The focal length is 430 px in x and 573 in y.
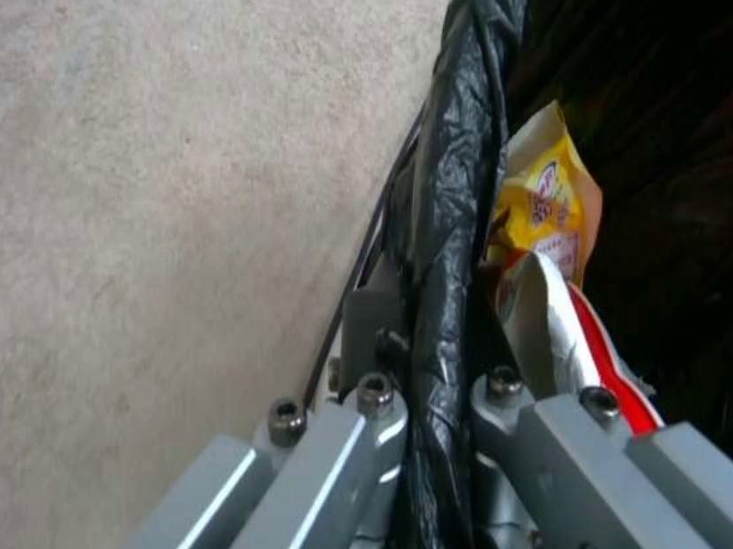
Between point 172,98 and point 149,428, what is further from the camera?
point 172,98

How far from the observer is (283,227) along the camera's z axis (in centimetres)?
36.4

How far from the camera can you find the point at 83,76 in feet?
1.09

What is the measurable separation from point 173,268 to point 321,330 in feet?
0.40

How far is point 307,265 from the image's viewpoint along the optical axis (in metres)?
0.36

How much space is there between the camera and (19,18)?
325 millimetres

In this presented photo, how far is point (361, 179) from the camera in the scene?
0.40 m

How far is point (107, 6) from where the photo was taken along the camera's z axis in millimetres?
350

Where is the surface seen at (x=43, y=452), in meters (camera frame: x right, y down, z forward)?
(-0.217, 0.090, 0.276)

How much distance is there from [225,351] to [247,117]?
0.15 m

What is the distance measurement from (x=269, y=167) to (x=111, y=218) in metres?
0.13

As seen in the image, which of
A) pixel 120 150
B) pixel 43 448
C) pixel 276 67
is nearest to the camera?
pixel 43 448

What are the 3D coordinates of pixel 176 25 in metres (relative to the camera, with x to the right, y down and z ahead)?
(-0.165, -0.162, 0.368)

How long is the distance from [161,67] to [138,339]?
0.17m

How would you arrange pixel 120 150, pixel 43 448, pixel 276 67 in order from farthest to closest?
pixel 276 67
pixel 120 150
pixel 43 448

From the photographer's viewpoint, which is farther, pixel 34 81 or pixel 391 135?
pixel 391 135

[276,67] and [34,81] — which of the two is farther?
[276,67]

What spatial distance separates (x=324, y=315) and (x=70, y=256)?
0.636 feet

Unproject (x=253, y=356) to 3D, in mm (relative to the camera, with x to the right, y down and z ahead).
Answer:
(-89, 49, 335)

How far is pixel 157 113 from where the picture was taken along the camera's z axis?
1.139 ft

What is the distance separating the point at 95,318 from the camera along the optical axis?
302mm

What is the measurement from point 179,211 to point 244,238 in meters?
0.05

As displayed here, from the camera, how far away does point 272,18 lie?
40.2cm
